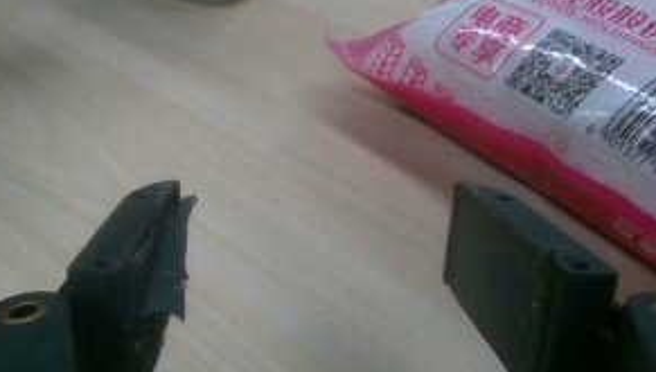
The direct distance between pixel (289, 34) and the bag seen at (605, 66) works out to 13 centimeters.
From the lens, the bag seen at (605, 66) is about 14 centimeters away.
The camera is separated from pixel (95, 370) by 7 centimeters.
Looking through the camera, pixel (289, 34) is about 22 centimeters away.
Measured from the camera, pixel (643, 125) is 13 centimeters away.
